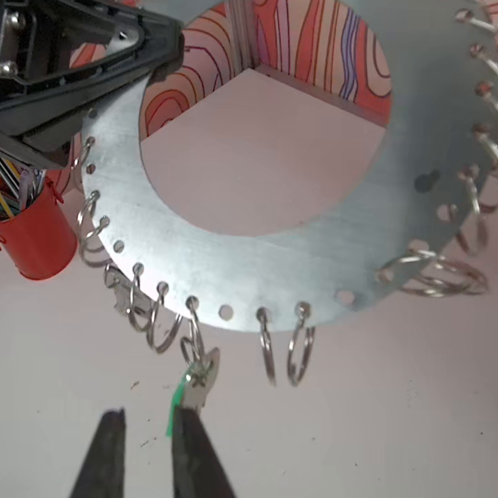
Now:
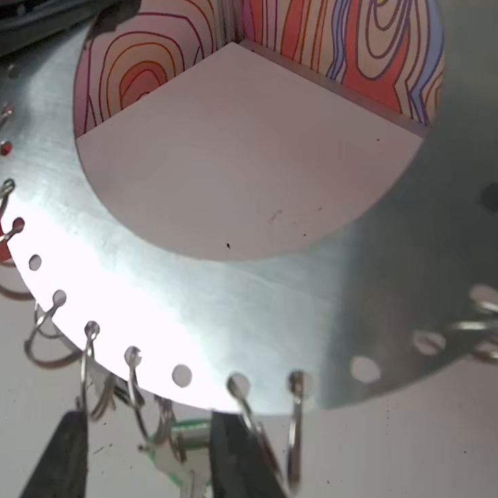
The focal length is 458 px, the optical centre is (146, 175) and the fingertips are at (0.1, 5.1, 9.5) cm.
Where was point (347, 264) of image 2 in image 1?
[332, 232]
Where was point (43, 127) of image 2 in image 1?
[117, 152]
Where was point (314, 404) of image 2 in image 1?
[312, 321]
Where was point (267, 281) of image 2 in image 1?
[281, 247]
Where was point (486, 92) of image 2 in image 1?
[414, 122]
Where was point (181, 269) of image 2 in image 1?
[222, 243]
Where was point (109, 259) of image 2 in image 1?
[172, 240]
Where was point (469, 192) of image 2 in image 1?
[407, 181]
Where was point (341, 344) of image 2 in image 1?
[329, 283]
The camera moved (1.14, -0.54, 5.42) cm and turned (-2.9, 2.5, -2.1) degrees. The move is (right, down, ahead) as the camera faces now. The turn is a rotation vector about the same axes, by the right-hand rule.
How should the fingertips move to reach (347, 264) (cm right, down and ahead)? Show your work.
Match in image 1: (332, 232)
Lens distortion: small
Without the rotation = (332, 232) rotated by (2.9, -2.5, 2.1) degrees = (306, 214)
Disparity in y = 214 - 264 = -50 px
Pixels from centre = 214 - 175 = 39 px
Depth = (focal length × move down - pixels from centre × move ahead) / disparity = (458 × (-0.54) - 39 × 5.42) / (-50) = (-247.32 - 211.38) / (-50) = -458.7 / (-50) = 9.2 cm
Right of the camera = (x - centre x) × depth / focal length = (347 - 146) × 9.2 / 458 = 4.0 cm
Down from the camera = (y - centre y) × depth / focal length = (264 - 175) × 9.2 / 458 = 1.8 cm
Offset = (right, down, depth) - fingertips = (4.0, 1.8, 9.2) - (0.1, 5.1, 9.5) = (3.9, -3.3, -0.3) cm
Is that point where the fingertips would close? no
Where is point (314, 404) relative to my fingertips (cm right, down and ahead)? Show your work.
Match in image 1: (312, 321)
Lens distortion: small
Without the rotation = (312, 321) rotated by (2.9, -2.5, 2.1) degrees = (283, 299)
Disparity in y = 299 - 404 = -105 px
Pixels from centre = 299 - 175 = 124 px
Depth = (focal length × move down - pixels from centre × move ahead) / disparity = (458 × (-0.54) - 124 × 5.42) / (-105) = (-247.32 - 672.08) / (-105) = -919.4 / (-105) = 8.8 cm
Right of the camera ≈ 3.2 cm
Down from the camera ≈ 4.1 cm
Offset = (right, down, depth) - fingertips = (3.2, 4.1, 8.8) - (0.1, 5.1, 9.5) = (3.1, -1.0, -0.7) cm
Is that point where the fingertips would close? maybe
